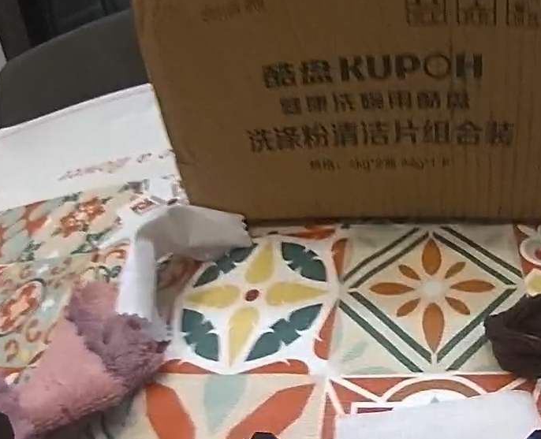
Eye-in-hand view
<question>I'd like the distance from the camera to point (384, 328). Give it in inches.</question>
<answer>About 8.2 inches from the camera.</answer>
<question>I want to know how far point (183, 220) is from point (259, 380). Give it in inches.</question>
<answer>Looks like 4.0 inches.</answer>
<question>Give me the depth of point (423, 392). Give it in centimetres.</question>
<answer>Point (423, 392) sits about 17.6 centimetres away.</answer>
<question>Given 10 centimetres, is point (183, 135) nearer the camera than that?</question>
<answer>Nope.</answer>
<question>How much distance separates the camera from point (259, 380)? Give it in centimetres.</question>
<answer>It's about 20.4 centimetres away.</answer>
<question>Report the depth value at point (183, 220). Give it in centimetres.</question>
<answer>Point (183, 220) sits about 26.4 centimetres away.</answer>
